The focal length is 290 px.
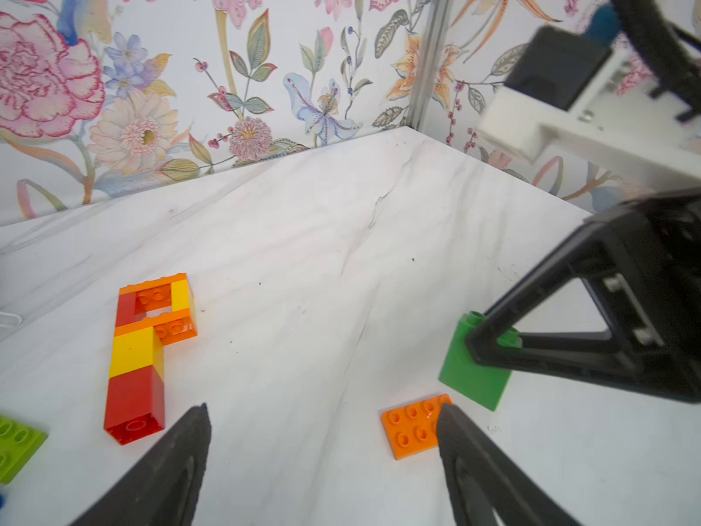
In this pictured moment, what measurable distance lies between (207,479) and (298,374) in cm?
10.0

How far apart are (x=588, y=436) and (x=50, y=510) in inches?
16.38

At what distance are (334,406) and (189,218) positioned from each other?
33.0 cm

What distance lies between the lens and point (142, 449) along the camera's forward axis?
217 mm

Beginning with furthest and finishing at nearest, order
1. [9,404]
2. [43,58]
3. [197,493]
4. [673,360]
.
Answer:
1. [43,58]
2. [9,404]
3. [673,360]
4. [197,493]

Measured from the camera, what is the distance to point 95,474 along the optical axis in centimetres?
20.2

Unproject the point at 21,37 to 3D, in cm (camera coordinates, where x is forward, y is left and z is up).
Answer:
(31.3, 39.6, 25.3)

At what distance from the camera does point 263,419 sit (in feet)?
0.804

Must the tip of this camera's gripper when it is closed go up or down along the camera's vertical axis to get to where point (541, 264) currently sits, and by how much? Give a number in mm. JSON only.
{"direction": "up", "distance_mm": 48}

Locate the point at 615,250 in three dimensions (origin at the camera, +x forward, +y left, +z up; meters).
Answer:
(0.108, -0.088, 0.004)

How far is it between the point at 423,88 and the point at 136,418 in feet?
2.774

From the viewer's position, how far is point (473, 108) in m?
0.712

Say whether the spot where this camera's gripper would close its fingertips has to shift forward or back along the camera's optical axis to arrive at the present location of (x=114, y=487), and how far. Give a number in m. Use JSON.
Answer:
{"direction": "back", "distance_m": 0.036}

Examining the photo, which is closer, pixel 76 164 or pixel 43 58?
pixel 43 58

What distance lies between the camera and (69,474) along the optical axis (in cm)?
20.0

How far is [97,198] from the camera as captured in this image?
449 mm

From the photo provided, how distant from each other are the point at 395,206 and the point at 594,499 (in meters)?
0.379

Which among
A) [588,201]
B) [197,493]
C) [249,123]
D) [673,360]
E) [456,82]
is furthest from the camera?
[456,82]

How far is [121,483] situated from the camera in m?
0.061

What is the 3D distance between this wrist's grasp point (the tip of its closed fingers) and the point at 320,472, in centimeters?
16.4

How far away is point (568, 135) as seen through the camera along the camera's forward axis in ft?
0.395

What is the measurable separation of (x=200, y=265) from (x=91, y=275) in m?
0.123

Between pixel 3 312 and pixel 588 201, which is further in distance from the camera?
pixel 588 201

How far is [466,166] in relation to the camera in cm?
63.7

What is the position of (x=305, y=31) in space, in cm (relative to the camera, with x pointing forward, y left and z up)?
(52.8, 8.5, 39.8)

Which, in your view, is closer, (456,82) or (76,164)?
(76,164)

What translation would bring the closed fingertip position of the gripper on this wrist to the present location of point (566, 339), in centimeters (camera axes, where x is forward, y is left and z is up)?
(4.3, -10.2, 1.7)
